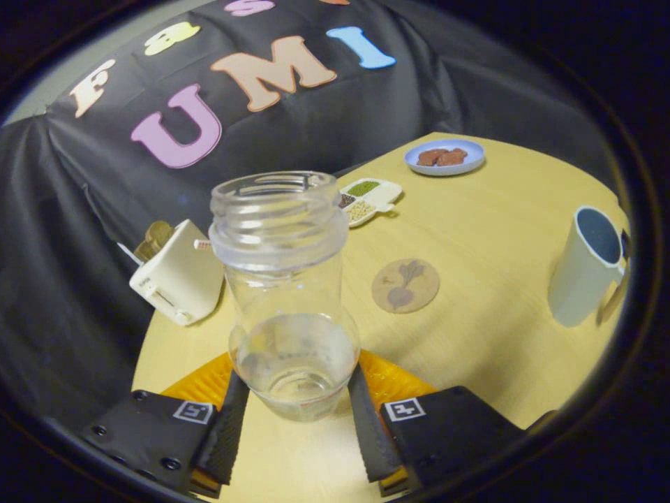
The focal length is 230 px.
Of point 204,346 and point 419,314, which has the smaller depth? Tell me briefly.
The nearer one is point 419,314.

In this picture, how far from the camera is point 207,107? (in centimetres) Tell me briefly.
That's 45.6 cm.

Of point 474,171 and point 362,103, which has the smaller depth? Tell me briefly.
Pretty sure it's point 474,171.

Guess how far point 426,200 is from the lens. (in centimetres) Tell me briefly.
Depth: 39.4 cm.

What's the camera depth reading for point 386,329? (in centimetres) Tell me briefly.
Somewhere near 23.8 cm.

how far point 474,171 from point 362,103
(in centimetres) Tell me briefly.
~44.7 cm

